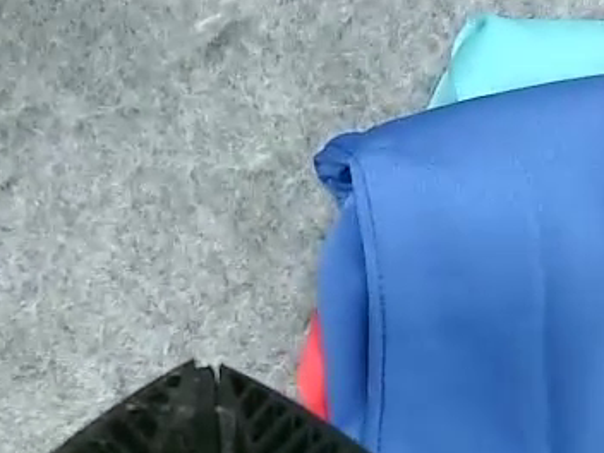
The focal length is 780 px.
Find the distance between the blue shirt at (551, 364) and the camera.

Its depth is about 18.9 cm.

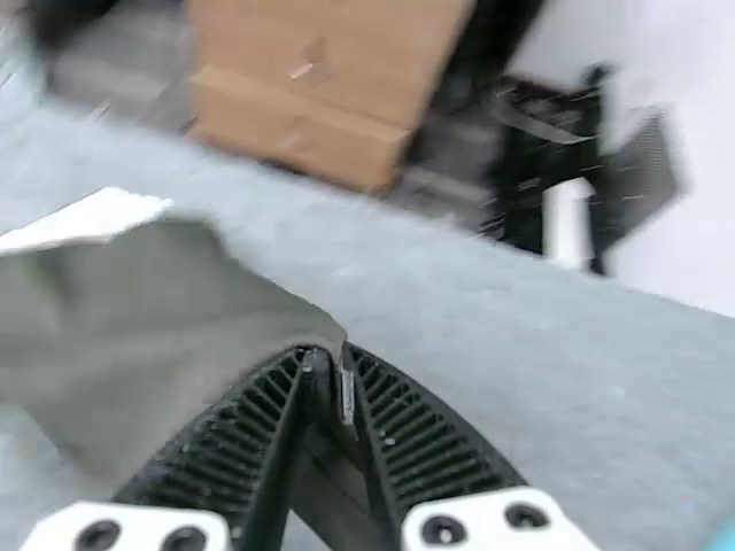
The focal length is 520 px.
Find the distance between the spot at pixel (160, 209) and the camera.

Its depth is about 45.2 cm.

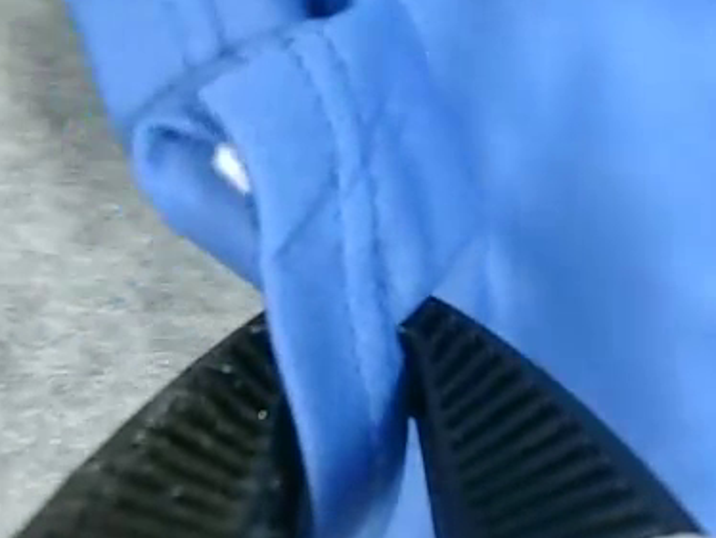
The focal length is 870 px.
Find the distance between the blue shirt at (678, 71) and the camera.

Its depth is about 14.0 cm.

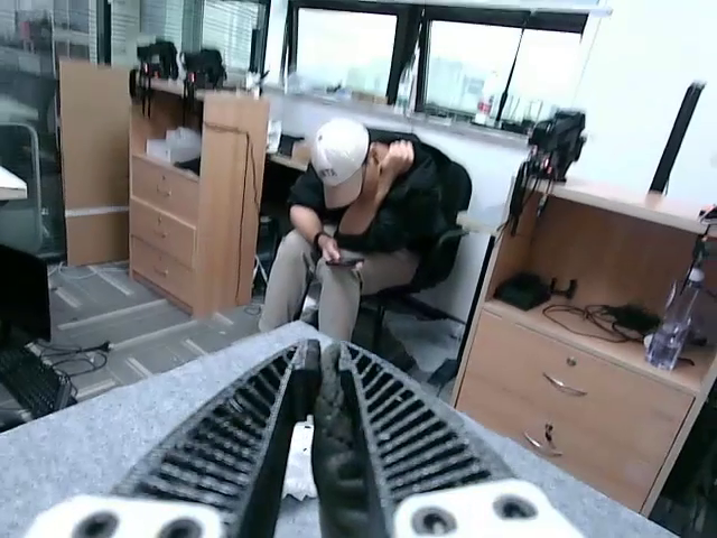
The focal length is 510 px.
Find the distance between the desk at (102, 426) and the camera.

Its depth is about 58.5 cm.

